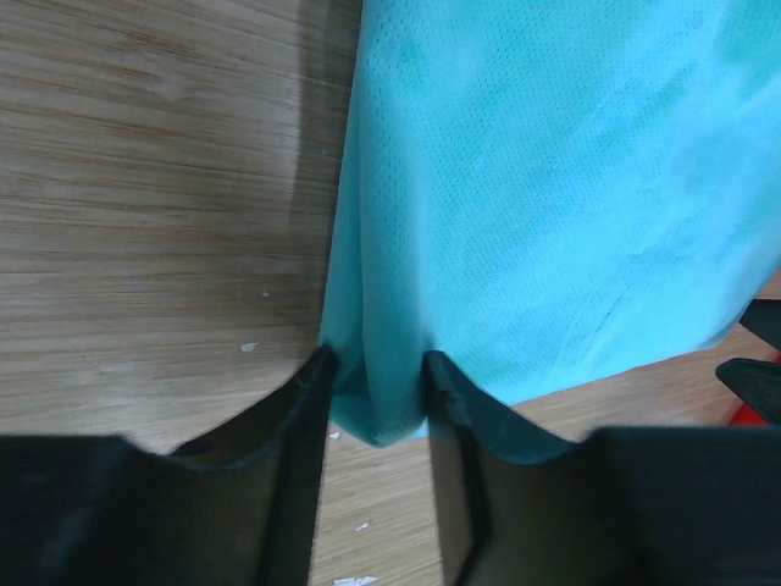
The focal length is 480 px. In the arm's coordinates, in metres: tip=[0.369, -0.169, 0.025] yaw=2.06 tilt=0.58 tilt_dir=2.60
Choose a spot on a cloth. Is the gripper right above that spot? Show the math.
Cloth: at (559, 204)
Going straight down, the gripper lands at: (380, 354)
Offset right in the picture ≈ 0.062 m
Offset up in the picture ≈ 0.038 m
Picture right, in the arm's axes = (cos(yaw), sin(yaw)) = (cos(2.06), sin(2.06)) = (-0.470, 0.883)
Picture up, in the arm's axes = (-sin(yaw), cos(yaw)) = (-0.883, -0.470)
Move = offset right × picture right + offset up × picture up = 0.062 × (-0.470, 0.883) + 0.038 × (-0.883, -0.470) = (-0.063, 0.037) m
Goal = tip + move = (0.369, -0.169) + (-0.063, 0.037) = (0.306, -0.132) m
Distance to move = √((-0.063)² + 0.037²) = 0.073 m
Lined up (within 0.02 m)? 0.073 ≥ 0.02, so no
